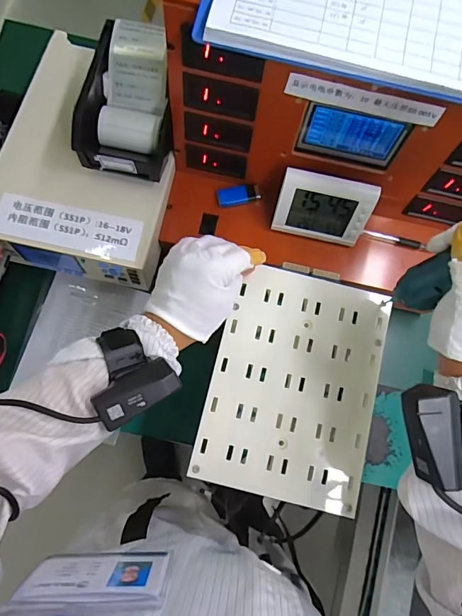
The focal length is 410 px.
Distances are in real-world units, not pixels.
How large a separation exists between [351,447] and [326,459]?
0.095 ft

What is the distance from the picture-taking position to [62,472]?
1.065 feet

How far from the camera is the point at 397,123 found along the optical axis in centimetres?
42.2

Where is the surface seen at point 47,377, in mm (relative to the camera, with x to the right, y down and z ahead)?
(-156, 59, 350)

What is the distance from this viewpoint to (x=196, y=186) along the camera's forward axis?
1.817 ft

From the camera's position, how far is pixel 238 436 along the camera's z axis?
426 mm

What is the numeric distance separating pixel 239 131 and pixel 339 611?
93.5 cm

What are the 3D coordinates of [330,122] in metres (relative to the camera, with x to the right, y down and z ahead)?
(0.106, -0.198, 0.439)

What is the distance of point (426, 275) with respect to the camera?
1.135 feet

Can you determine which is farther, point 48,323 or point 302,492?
point 48,323

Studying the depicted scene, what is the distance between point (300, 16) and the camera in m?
0.34

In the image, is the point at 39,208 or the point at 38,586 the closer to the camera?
the point at 38,586

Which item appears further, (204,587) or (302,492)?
(302,492)

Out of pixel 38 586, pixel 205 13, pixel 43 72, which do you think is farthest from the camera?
pixel 43 72

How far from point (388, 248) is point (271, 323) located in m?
0.23

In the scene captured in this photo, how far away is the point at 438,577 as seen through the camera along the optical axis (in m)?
0.31

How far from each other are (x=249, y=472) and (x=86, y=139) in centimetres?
41.7

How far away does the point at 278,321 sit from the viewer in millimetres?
451

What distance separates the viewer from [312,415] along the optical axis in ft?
1.42

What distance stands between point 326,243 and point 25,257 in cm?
39.0

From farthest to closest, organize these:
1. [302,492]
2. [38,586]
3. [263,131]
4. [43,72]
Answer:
[43,72] → [263,131] → [302,492] → [38,586]

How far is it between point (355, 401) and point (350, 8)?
1.186 feet

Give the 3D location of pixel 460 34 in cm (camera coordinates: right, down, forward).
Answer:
(19.0, -22.6, 34.0)
